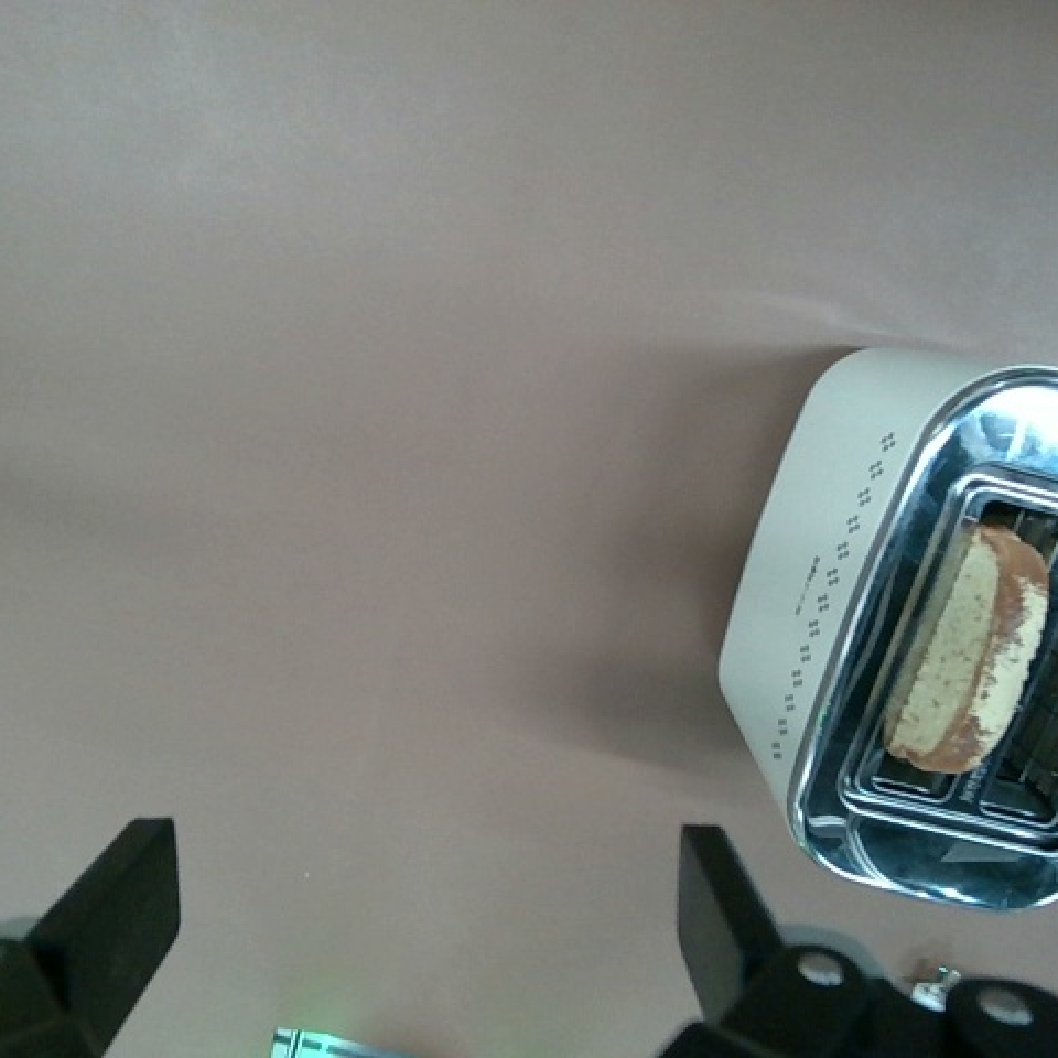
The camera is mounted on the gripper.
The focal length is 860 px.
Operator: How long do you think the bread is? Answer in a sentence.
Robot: End to end, the bread spans about 4.2 in.
